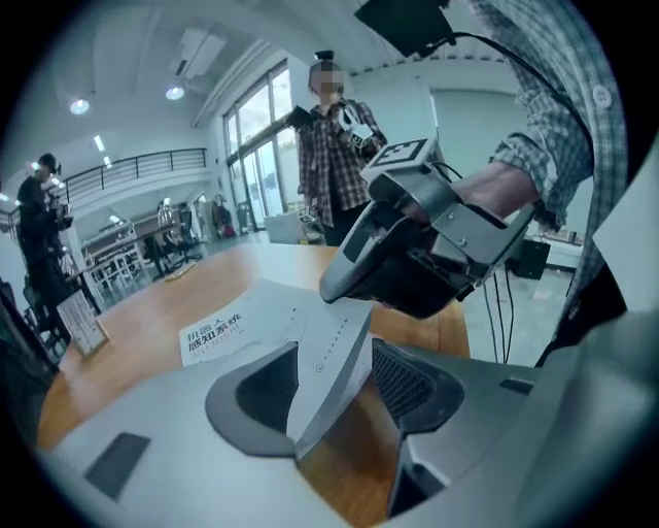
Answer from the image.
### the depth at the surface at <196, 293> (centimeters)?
Roughly 32.2 cm.

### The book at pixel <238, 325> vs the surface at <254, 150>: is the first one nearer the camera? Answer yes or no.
Yes.

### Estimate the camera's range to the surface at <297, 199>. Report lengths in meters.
Depth: 3.299 m.

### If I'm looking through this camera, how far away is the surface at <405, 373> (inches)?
The depth is 2.1 in.

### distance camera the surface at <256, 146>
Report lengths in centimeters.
Estimated at 318.9 cm.

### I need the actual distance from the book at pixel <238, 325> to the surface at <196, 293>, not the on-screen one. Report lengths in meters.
It comes to 0.247 m.

